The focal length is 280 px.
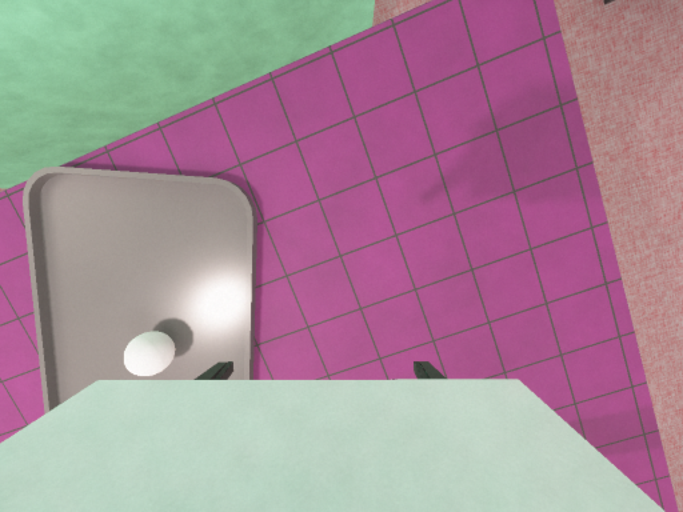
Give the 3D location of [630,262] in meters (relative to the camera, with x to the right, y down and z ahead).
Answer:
(1.029, 0.021, 0.989)

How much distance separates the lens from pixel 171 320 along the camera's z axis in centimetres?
29.8

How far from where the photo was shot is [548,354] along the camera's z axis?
0.958 ft

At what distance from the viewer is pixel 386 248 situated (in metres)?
0.281

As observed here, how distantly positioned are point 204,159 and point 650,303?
1.481m

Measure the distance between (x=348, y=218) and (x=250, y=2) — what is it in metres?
0.598

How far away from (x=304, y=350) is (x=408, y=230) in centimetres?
16.9

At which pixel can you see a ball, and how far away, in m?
(148, 354), 0.264 m

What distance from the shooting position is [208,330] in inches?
11.75

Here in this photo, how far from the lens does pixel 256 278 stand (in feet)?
0.954

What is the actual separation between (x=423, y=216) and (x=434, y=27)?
16.8 centimetres

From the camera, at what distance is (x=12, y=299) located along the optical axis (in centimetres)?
30.5

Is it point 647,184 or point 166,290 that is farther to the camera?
point 647,184

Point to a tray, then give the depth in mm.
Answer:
[138, 274], 292 mm

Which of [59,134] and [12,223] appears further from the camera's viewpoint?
[59,134]

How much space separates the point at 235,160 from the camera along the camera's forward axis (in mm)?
273

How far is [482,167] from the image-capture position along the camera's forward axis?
26.6 cm

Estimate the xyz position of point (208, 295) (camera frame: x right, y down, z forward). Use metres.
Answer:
(-0.140, 0.041, 0.292)

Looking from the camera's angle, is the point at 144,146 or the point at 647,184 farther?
the point at 647,184
